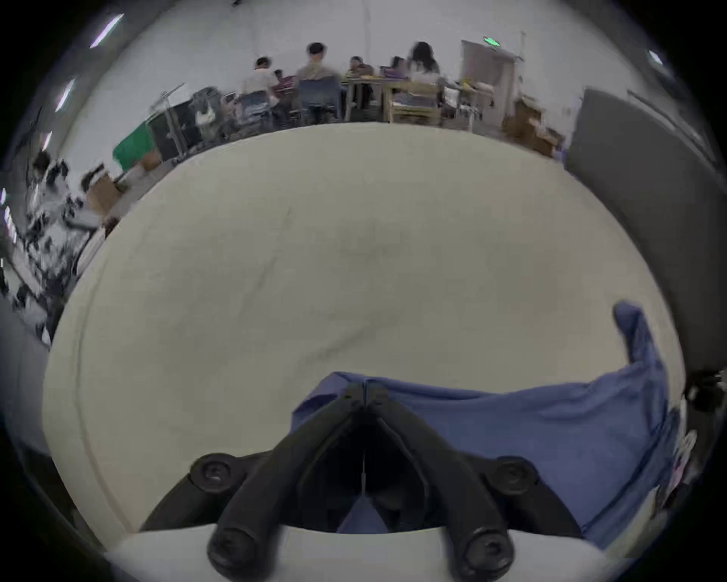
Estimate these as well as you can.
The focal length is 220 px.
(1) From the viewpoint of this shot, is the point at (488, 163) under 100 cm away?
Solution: Yes
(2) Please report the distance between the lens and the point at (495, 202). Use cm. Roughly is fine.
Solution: 34 cm
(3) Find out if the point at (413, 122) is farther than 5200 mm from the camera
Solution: No
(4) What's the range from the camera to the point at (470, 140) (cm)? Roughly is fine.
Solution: 58 cm
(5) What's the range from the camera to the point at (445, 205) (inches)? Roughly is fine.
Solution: 13 in
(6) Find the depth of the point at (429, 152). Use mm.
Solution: 453 mm
